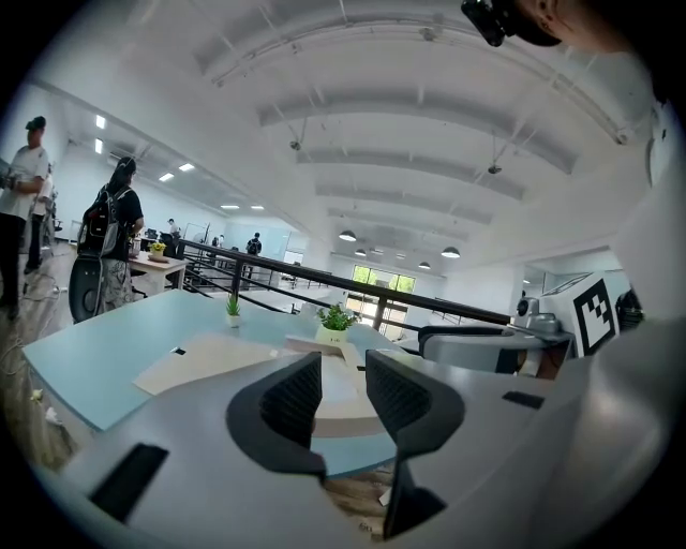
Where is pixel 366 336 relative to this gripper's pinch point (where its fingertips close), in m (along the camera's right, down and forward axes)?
(0.116, 0.282, 0.720)

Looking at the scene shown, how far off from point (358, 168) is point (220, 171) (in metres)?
3.16

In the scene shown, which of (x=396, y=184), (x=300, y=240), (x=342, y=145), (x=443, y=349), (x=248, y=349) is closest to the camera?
(x=443, y=349)

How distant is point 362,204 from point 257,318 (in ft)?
17.68

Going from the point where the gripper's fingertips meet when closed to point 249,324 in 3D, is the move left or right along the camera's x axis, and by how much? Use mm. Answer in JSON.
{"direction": "left", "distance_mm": 398}

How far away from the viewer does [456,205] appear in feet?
12.69

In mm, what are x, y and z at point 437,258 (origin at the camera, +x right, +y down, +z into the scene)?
(3919, -613, 6094)

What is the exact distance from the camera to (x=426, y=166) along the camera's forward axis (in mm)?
2956

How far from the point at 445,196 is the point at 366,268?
12.776ft

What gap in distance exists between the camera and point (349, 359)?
0.43 metres

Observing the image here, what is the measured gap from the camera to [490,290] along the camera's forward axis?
152.97 inches

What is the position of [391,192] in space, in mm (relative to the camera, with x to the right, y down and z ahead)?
(1471, -2451, 4451)

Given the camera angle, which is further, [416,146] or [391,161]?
[391,161]

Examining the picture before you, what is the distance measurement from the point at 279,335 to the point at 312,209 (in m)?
5.36

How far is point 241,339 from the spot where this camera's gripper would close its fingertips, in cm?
53.3

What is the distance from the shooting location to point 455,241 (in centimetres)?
554.5

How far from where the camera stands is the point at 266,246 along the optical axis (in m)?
5.47

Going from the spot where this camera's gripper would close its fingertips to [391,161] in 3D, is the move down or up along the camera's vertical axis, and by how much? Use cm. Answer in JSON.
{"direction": "up", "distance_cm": 258.8}

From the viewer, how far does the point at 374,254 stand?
653.7 centimetres

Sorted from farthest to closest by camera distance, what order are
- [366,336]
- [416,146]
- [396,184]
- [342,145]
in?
[396,184] > [342,145] > [416,146] > [366,336]

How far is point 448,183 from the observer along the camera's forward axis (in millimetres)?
3338

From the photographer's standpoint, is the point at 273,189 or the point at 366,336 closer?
the point at 366,336

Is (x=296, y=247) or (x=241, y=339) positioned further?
(x=296, y=247)

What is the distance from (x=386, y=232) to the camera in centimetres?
623.9

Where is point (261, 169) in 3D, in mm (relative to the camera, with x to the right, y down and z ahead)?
(-1731, -2202, 2862)

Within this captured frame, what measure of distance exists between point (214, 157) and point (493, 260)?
7.20 m

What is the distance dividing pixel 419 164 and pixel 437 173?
1.460 ft
